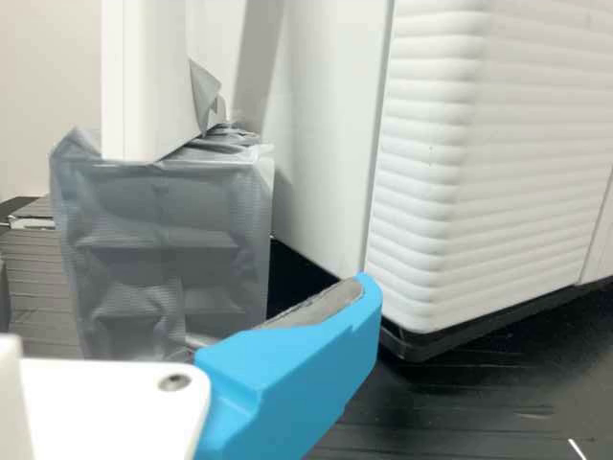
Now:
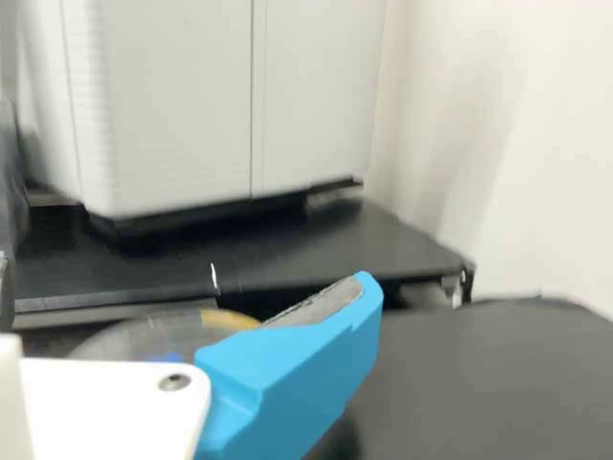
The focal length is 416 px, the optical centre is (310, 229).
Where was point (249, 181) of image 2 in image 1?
[582, 267]
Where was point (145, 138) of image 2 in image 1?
[487, 217]
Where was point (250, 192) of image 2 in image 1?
[579, 278]
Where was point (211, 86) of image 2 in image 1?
[586, 126]
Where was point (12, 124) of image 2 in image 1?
hidden
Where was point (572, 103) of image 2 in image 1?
out of view
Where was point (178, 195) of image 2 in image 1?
[501, 298]
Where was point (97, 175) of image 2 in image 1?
[406, 273]
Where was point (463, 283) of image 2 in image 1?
out of view
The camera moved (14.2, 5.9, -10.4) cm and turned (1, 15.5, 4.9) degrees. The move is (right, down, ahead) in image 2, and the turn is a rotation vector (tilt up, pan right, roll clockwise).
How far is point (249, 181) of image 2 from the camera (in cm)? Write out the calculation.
Same point in image 1: (582, 267)
Lens distortion: small
With the camera's turn undone = (582, 267) rotated by (-1, -15.5, -4.9) degrees = (445, 253)
Shift in x = 445 - 249 = 196 px
Pixels from centre = 445 - 310 = 135 px
Depth = (focal length * move right - pixels from centre * move ahead) / shift = (416 * 14.2 - 135 * (-10.4)) / 196 = (5907.2 - (-1404)) / 196 = 7311.2 / 196 = 37.3 cm
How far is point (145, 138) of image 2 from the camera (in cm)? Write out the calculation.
Same point in image 1: (487, 217)
Lens distortion: small
With the camera's turn undone = (487, 217) rotated by (-1, -15.5, -4.9) degrees = (364, 216)
Shift in x = 364 - 145 = 219 px
Pixels from centre = 364 - 310 = 54 px
Depth = (focal length * move right - pixels from centre * move ahead) / shift = (416 * 14.2 - 54 * (-10.4)) / 219 = (5907.2 - (-561.6)) / 219 = 6468.8 / 219 = 29.5 cm
